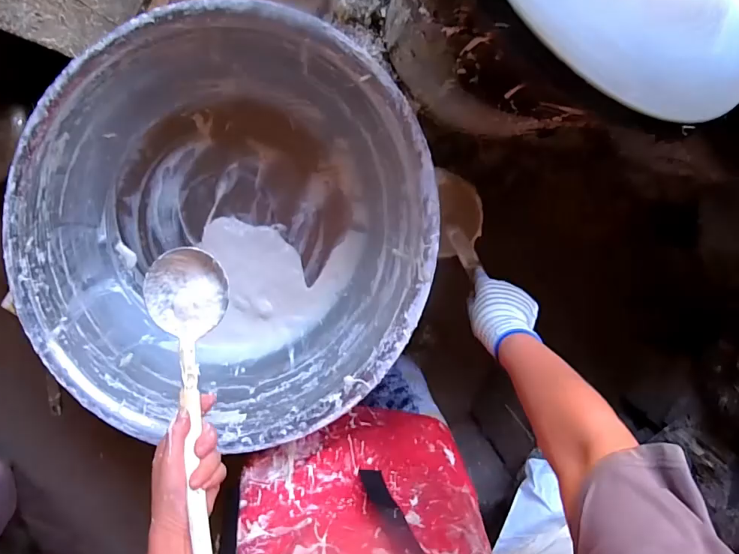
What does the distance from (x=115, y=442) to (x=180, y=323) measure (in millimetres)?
1053

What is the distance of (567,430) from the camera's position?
34.4 centimetres

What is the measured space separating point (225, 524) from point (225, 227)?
396mm

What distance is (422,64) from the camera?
600 millimetres

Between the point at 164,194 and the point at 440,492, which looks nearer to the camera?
the point at 440,492

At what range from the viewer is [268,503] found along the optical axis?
1.694 feet

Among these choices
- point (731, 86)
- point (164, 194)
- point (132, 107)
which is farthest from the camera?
point (164, 194)

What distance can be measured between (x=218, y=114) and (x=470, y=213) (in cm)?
42.3

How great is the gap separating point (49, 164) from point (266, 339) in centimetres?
39.7

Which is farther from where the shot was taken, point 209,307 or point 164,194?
point 164,194

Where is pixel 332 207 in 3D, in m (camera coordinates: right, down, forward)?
(-0.052, -0.098, 0.642)

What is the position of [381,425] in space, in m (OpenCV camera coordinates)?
(0.017, 0.223, 0.668)

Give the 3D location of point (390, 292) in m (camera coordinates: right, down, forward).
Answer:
(0.025, 0.018, 0.554)

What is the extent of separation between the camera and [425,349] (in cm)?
123.8

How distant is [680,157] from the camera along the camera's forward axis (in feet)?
2.156

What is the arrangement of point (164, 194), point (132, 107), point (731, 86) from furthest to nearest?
point (164, 194) > point (132, 107) > point (731, 86)

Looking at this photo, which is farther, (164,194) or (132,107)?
(164,194)

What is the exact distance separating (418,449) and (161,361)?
1.314ft

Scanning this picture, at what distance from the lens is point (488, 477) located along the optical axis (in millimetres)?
1043

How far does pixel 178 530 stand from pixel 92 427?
3.863 ft

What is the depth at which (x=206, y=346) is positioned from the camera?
0.645m

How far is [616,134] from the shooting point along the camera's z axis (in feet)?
2.533

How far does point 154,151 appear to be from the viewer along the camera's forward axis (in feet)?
1.951
